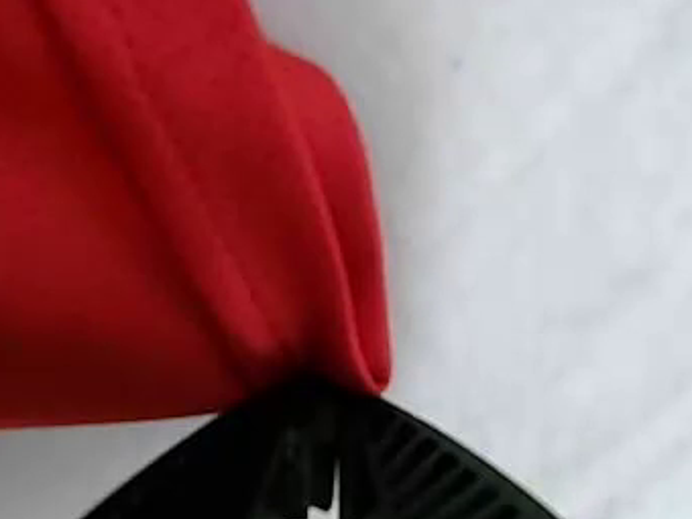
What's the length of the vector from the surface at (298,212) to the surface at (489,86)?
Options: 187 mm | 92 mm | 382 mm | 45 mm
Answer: 45 mm
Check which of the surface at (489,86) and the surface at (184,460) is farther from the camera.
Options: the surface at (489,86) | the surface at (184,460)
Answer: the surface at (489,86)
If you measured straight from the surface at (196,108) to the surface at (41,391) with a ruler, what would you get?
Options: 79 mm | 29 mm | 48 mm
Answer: 48 mm
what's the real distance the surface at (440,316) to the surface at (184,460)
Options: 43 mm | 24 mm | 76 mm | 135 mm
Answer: 76 mm
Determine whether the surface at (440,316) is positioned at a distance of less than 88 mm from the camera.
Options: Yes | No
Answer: No
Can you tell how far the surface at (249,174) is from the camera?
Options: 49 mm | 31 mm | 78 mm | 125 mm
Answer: 125 mm
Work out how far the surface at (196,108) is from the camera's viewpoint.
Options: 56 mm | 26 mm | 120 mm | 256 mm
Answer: 120 mm
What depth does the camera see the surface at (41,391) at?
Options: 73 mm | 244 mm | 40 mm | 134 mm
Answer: 134 mm
